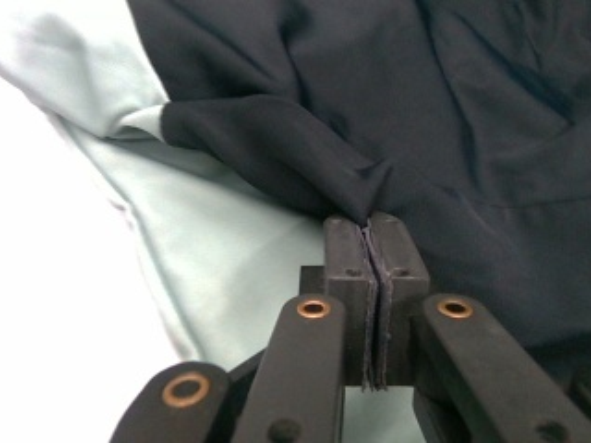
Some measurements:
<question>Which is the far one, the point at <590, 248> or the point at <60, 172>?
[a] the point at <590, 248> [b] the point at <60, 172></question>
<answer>b</answer>
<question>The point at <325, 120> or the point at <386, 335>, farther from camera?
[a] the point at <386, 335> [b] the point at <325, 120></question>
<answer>b</answer>
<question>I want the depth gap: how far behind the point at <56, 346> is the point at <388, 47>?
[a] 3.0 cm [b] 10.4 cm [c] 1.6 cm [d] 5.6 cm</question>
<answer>d</answer>
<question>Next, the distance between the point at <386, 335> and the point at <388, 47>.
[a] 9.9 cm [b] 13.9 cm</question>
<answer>b</answer>
